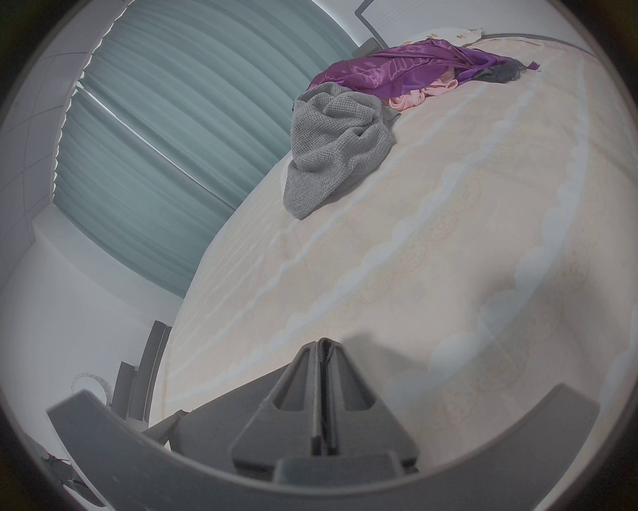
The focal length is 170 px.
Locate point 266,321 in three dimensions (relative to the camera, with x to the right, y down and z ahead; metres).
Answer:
(-0.053, 0.067, 0.167)

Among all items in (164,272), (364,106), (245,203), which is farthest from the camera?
(164,272)

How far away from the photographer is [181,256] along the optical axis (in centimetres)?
160.9

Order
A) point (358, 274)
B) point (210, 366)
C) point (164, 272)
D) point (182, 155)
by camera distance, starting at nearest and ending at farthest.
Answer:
point (358, 274), point (210, 366), point (182, 155), point (164, 272)

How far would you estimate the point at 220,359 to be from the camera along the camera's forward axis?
0.19 m

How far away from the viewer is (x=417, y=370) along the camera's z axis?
65 millimetres

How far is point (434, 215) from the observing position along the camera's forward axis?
3.93 inches

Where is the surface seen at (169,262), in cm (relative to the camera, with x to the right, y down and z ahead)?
(-173.5, 7.3, 161.5)

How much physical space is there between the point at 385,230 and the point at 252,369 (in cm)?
17.2

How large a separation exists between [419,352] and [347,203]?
5.90 inches

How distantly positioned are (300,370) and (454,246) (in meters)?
0.10

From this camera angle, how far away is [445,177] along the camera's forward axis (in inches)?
4.18

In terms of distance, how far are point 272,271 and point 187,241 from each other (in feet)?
6.07

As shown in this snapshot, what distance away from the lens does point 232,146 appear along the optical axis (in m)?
1.11

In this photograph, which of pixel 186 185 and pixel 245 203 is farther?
pixel 186 185

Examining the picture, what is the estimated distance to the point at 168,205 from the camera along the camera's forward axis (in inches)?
49.35

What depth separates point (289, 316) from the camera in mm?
148

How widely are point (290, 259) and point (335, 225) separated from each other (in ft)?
0.22

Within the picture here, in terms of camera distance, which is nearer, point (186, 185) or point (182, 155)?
point (182, 155)

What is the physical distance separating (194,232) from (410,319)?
75.55 inches

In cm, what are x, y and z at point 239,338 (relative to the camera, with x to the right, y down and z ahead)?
(-9.7, 10.0, 18.8)

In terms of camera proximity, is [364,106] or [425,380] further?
[364,106]

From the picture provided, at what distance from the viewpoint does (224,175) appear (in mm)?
1235
